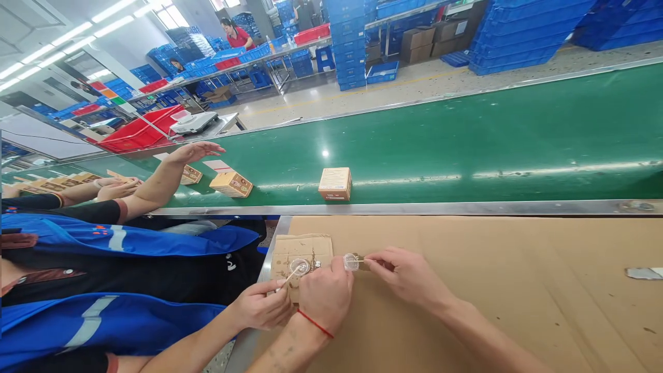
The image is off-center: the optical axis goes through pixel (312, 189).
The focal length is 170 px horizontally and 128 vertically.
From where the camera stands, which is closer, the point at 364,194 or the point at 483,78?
the point at 364,194

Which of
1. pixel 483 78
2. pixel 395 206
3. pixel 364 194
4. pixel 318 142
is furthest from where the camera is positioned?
pixel 483 78

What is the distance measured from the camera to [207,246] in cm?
55.6

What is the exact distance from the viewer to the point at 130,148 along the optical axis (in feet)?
4.34

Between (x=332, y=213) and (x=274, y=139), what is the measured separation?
0.57m

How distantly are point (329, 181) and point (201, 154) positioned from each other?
41.5cm

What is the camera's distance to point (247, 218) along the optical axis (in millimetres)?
719

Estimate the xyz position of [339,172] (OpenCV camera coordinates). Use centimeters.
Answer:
(7.3, -6.0, 44.6)

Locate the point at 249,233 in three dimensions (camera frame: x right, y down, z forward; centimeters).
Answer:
(-27.7, 25.1, 72.2)

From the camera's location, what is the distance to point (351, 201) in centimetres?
46.1

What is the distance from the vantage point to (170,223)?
0.87 meters

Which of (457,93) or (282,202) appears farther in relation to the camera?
(457,93)

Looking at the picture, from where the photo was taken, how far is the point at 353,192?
1.572 feet

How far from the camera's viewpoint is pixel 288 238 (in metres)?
0.41

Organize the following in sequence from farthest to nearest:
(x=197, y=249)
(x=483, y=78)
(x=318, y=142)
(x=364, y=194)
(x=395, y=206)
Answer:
(x=483, y=78)
(x=318, y=142)
(x=197, y=249)
(x=364, y=194)
(x=395, y=206)

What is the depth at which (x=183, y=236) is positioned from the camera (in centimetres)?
53.5

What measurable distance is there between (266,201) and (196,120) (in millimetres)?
1075

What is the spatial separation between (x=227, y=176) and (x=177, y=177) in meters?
0.16

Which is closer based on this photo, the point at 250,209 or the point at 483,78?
the point at 250,209

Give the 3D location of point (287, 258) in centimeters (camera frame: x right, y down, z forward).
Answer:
(-6.0, 21.0, 38.4)

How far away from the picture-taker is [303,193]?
0.52m

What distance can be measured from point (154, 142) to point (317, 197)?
158.1 centimetres

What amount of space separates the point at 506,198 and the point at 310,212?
461mm
